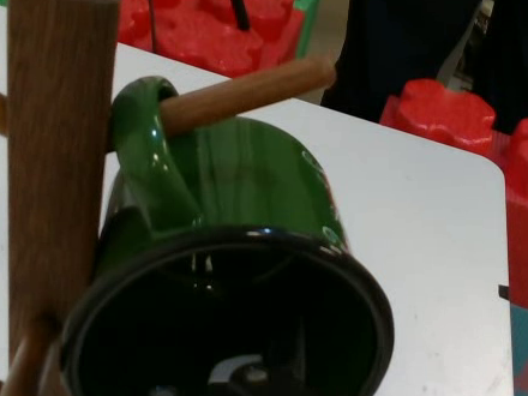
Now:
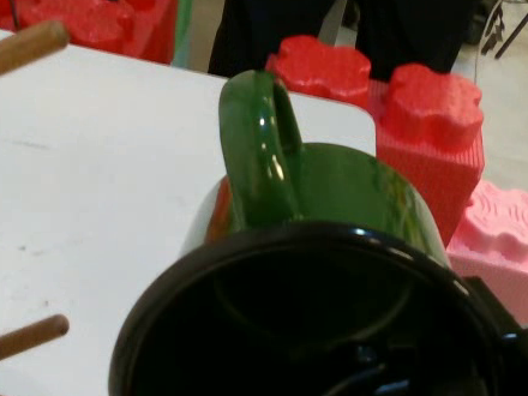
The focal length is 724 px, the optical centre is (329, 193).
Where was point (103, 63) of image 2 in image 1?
hidden
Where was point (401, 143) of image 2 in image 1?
[522, 198]
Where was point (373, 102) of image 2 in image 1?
[495, 153]
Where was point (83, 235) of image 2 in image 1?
hidden
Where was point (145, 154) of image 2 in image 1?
hidden
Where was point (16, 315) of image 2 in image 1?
hidden
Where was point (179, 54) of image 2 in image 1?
hidden
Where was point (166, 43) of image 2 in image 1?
hidden
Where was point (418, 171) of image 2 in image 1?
out of view
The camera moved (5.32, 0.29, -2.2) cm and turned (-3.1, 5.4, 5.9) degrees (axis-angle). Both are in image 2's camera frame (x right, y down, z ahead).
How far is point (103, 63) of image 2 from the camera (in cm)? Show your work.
In image 1: hidden, so can't triangulate
Depth by eye: about 73.7 cm
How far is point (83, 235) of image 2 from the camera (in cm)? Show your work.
In image 1: hidden, so can't triangulate
Depth by eye: about 56.1 cm
